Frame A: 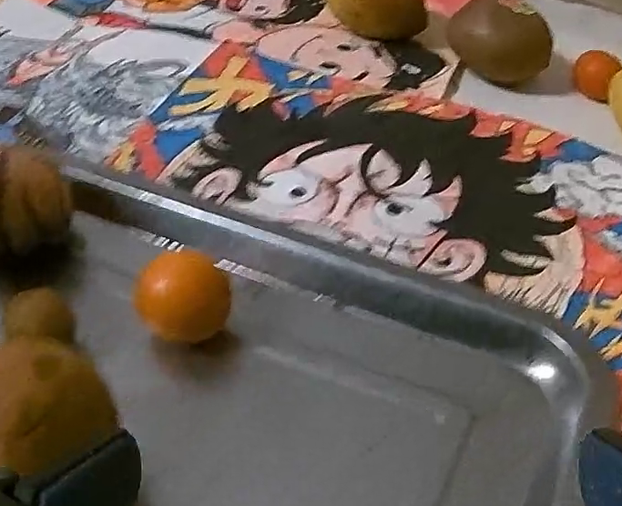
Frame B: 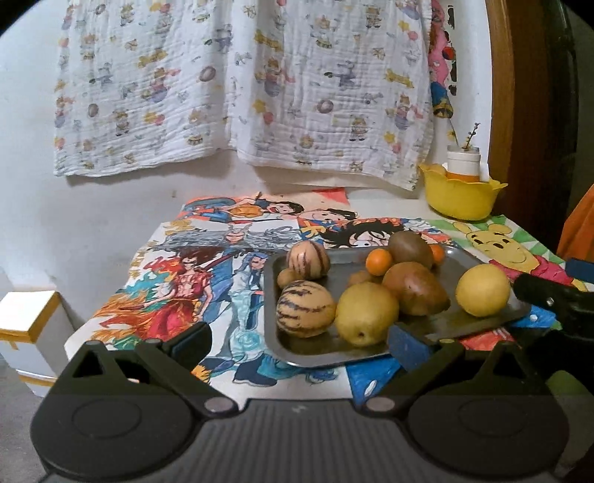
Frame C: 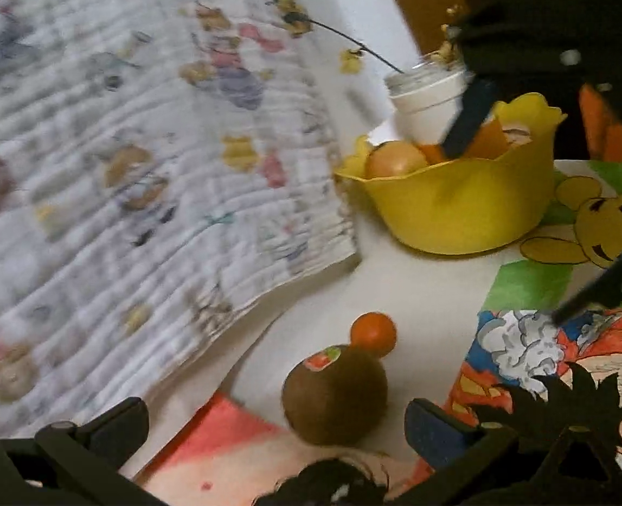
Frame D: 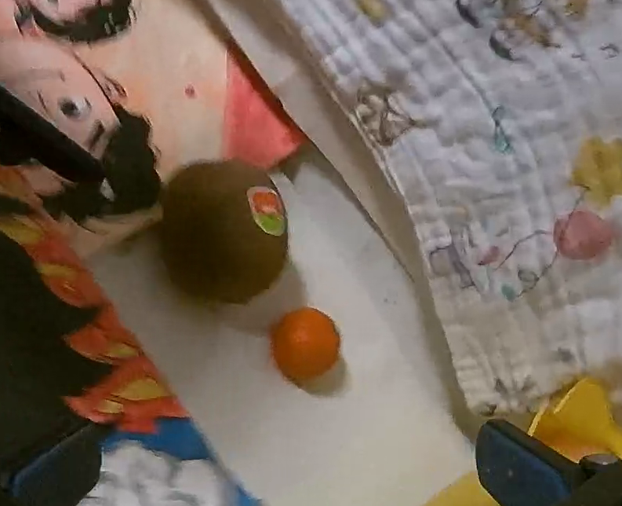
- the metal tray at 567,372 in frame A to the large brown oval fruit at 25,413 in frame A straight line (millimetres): 179
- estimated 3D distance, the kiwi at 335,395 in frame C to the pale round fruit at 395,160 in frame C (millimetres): 200
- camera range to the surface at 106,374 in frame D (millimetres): 214
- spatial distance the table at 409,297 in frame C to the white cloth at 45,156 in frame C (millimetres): 280
